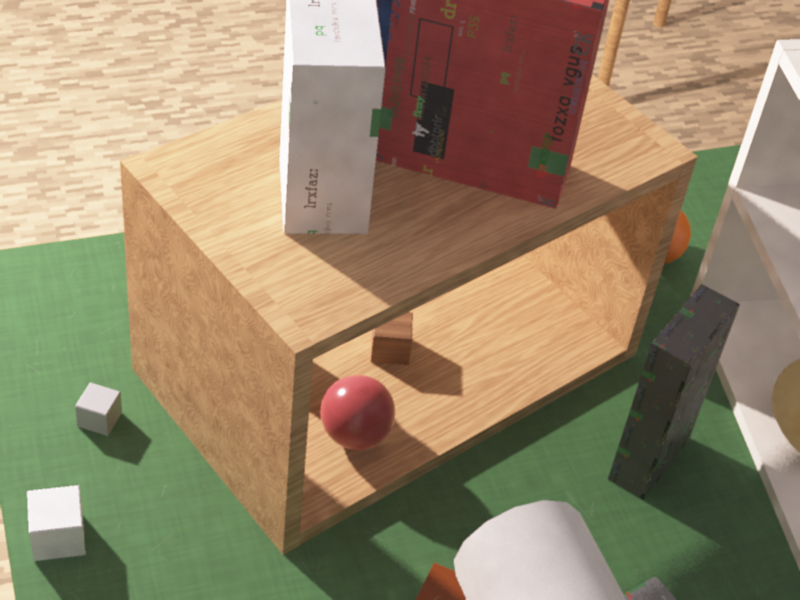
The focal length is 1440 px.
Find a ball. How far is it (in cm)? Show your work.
Position in the image: (358, 412)
Endpoints: (321, 412), (395, 412)
Apparent size = 395 - 321 = 74 px
True size: about 6.5 cm
Depth = focal length * true size / apparent size = 1440 * 6.5 / 74 = 126.5 cm
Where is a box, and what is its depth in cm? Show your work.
Position in the image: (330, 115)
Endpoints: (282, 114), (379, 118)
Apparent size = sqrt((379 - 282)^2 + (118 - 114)^2) = 97 px
True size: about 7.6 cm
Depth = focal length * true size / apparent size = 1440 * 7.6 / 97 = 112.8 cm
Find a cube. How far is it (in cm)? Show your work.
Position in the image: (393, 341)
Endpoints: (372, 336), (411, 338)
Apparent size = sqrt((411 - 372)^2 + (338 - 336)^2) = 39 px
True size: about 3.6 cm
Depth = focal length * true size / apparent size = 1440 * 3.6 / 39 = 132.9 cm
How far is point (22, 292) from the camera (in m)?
1.418
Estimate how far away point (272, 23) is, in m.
3.223
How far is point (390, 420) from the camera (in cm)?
127.1
